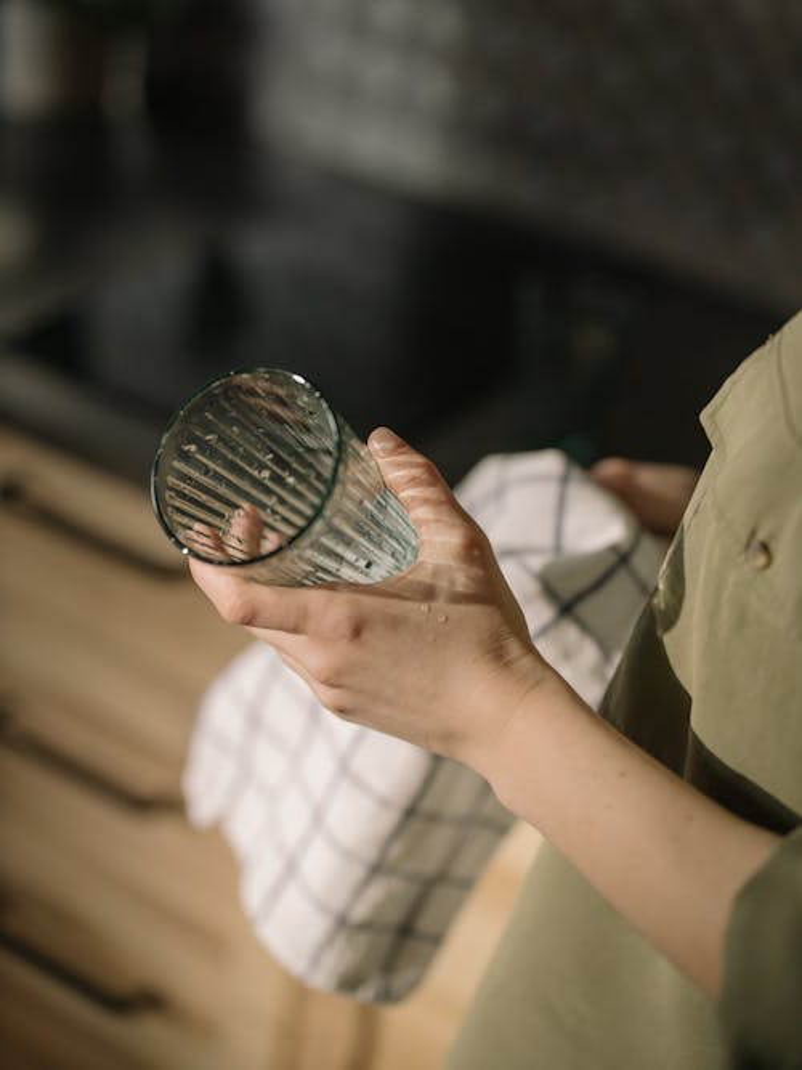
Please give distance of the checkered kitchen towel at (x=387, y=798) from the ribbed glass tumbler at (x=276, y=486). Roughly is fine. about 29 centimeters
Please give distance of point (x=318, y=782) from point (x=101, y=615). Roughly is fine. about 44 centimeters
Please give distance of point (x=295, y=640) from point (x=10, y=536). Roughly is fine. about 80 centimeters
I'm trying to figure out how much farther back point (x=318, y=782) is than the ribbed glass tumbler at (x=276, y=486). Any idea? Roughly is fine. about 29 centimeters
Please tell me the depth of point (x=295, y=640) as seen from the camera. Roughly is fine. about 81 centimeters
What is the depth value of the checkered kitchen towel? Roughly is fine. about 110 centimeters
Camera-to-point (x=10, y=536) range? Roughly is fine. about 156 centimeters
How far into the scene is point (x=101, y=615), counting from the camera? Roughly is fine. about 154 centimeters
